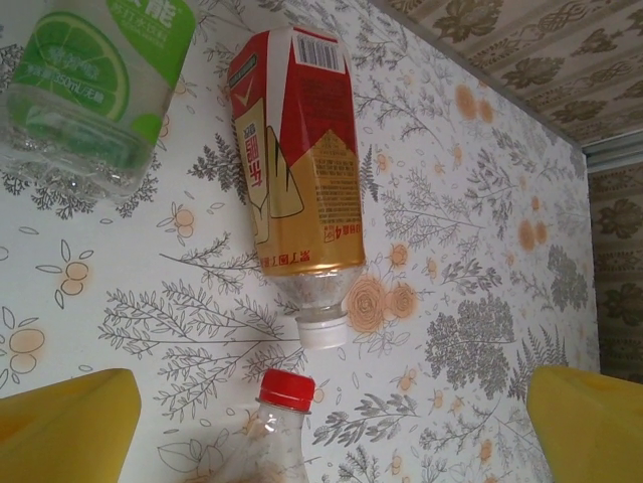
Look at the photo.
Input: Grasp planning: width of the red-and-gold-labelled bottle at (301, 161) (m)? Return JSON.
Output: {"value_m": 0.065}
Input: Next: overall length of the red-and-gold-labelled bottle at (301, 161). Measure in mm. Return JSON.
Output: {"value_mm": 179}
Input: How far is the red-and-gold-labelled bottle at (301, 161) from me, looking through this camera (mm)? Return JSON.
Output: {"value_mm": 211}
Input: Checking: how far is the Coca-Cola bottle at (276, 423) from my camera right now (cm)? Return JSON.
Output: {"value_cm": 24.6}
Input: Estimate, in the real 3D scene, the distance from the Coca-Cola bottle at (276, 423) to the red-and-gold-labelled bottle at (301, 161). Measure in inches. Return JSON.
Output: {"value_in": 6.4}
